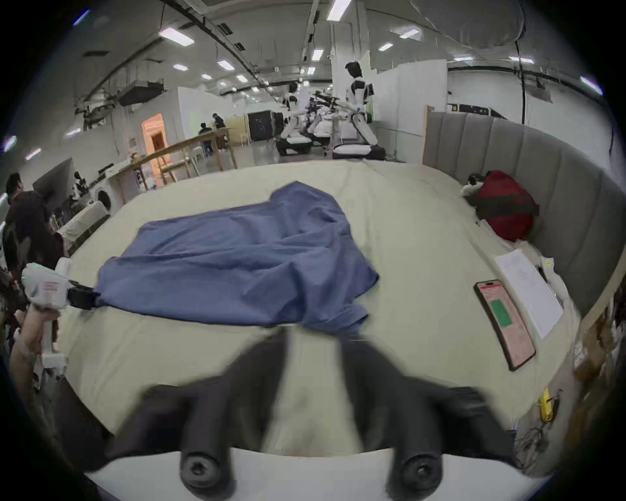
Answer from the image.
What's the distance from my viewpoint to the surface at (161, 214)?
Around 0.54 meters
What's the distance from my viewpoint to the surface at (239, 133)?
Around 6.08 meters
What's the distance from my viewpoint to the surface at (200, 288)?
Around 0.26 meters
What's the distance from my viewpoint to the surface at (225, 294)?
Around 0.25 meters
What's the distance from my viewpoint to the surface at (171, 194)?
Around 0.74 meters
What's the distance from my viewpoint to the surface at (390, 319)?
Around 0.22 meters
